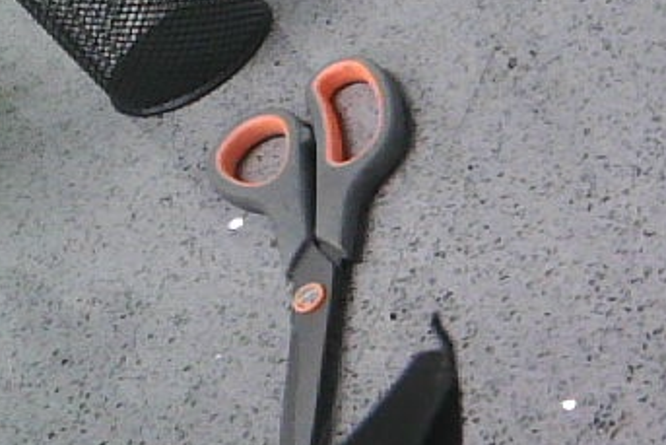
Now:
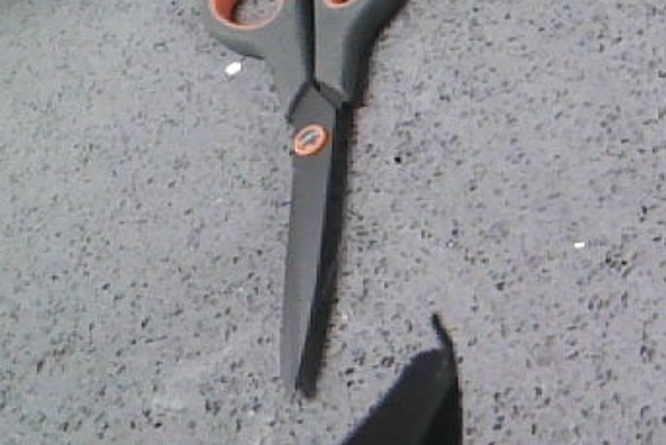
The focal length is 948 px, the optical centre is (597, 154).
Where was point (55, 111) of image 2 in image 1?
[60, 265]
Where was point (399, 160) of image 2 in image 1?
[394, 316]
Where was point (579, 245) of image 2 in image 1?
[568, 405]
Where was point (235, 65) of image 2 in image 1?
[238, 220]
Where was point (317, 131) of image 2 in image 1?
[316, 288]
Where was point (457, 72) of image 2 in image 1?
[451, 229]
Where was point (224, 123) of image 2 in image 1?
[225, 278]
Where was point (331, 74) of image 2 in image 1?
[330, 232]
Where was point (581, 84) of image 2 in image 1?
[570, 242]
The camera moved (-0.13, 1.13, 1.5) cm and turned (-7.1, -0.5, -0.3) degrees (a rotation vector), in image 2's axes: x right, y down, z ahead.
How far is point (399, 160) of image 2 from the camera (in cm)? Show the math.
Same point in image 1: (394, 316)
Lens distortion: small
Without the rotation = (394, 316) rotated by (7.1, 0.5, 0.3) degrees = (405, 196)
Shift in y = 196 - 160 = 36 px
Pixels from centre = 196 - 154 = 42 px
Depth = (focal length * move down - pixels from centre * move ahead) / shift = (948 * 1.13 - 42 * 1.5) / 36 = (1071.24 - 63) / 36 = 1008.24 / 36 = 28.0 cm
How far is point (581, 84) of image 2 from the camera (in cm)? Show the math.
Same point in image 1: (570, 242)
Lens distortion: small
Without the rotation = (570, 242) rotated by (7.1, 0.5, 0.3) degrees = (578, 124)
Shift in y = 124 - 84 = 40 px
Pixels from centre = 124 - 154 = -30 px
Depth = (focal length * move down - pixels from centre * move ahead) / shift = (948 * 1.13 - (-30) * 1.5) / 40 = (1071.24 - (-45)) / 40 = 1116.24 / 40 = 27.9 cm
